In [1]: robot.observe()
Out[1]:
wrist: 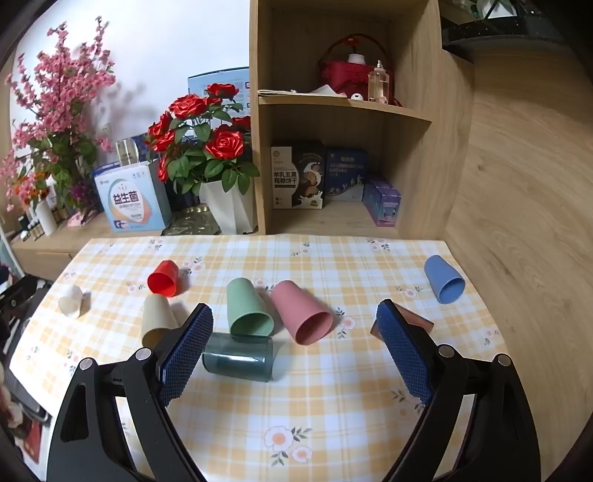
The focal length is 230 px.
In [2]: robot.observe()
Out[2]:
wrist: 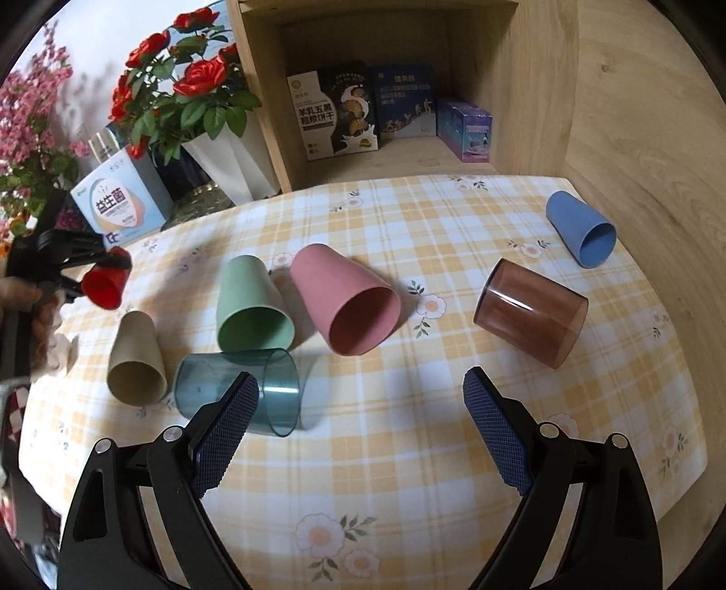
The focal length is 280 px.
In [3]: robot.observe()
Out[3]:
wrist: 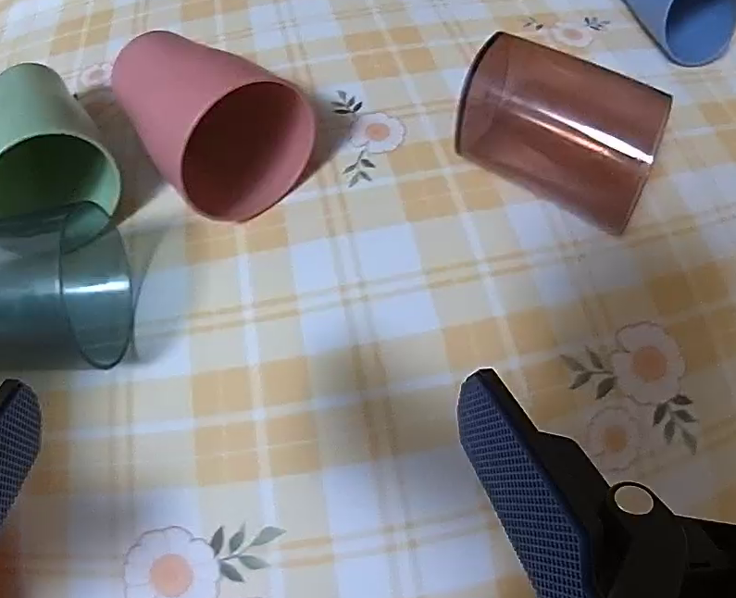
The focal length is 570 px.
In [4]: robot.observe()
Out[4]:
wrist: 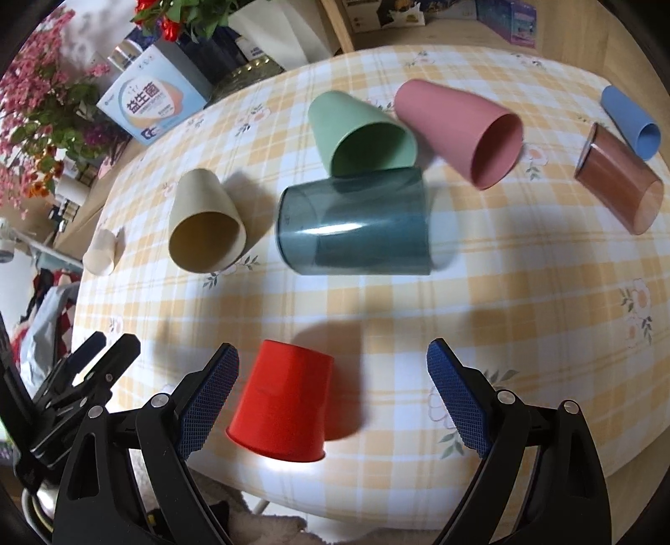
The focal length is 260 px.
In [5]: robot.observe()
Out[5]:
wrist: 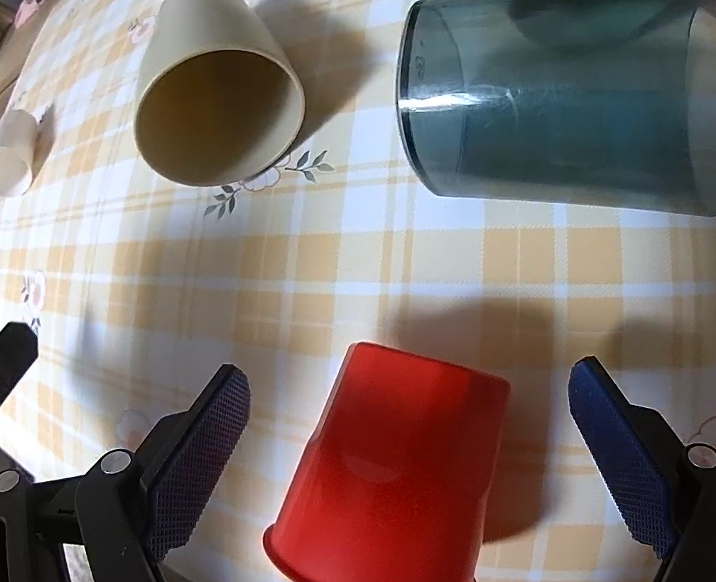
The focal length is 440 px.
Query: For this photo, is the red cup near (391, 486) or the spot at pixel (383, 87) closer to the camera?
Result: the red cup near (391, 486)
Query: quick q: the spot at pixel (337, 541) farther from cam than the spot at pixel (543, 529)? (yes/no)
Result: no
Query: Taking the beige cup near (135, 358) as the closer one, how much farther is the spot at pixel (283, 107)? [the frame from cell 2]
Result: 21.9 centimetres
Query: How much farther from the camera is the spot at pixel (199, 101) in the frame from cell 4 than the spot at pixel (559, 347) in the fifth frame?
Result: 32.7 centimetres
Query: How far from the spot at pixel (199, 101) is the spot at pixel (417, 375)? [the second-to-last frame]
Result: 69.3 centimetres
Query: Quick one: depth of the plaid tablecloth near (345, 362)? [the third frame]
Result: 23.6 centimetres
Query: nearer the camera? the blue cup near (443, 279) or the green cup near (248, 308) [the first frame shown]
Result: the green cup
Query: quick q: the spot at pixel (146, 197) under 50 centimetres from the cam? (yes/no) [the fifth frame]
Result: yes
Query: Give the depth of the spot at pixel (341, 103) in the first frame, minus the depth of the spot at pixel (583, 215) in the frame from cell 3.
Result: 15.2 centimetres
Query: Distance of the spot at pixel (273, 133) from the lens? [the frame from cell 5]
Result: 19.1 centimetres
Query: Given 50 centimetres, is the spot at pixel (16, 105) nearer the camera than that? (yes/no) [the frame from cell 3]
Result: yes
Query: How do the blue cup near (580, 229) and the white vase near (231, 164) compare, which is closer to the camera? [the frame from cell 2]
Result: the blue cup
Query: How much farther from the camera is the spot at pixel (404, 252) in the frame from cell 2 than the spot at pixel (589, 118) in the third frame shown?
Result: 10.5 centimetres
